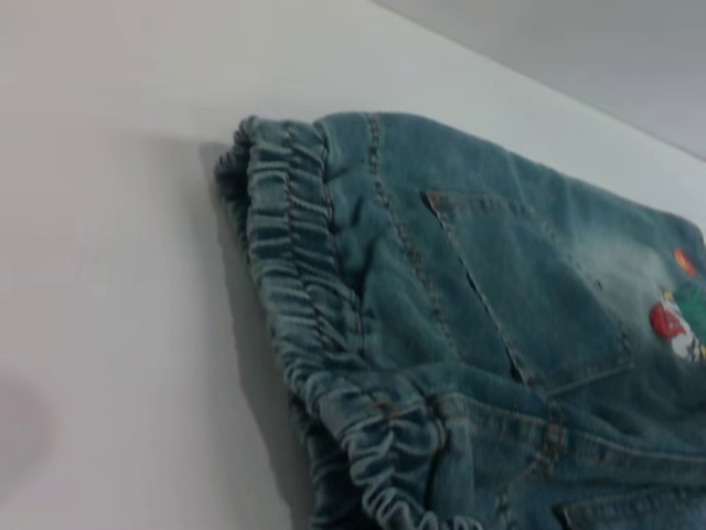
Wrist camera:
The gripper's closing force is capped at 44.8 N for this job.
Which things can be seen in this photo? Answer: A blue denim garment with an elastic waist, a pocket and colourful patches lies on a pale surface.
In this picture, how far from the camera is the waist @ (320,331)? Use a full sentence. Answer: The waist @ (320,331) lies at roughly 9.8 inches from the camera.
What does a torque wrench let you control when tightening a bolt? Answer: It lets you control how much turning force is applied to the bolt.
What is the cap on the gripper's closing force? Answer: The closing force is capped at 44.8 N.
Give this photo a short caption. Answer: Elastic-waist denim on a white surface
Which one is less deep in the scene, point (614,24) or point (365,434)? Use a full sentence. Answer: Between point (614,24) and point (365,434), the lens is nearest to point (365,434).
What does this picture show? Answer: It shows a close, slightly blurry view of a denim garment with a gathered waistband lying on a white surface.
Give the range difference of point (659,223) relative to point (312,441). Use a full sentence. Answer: The depth of point (659,223) exceeds that of point (312,441) by 12.6 inches.
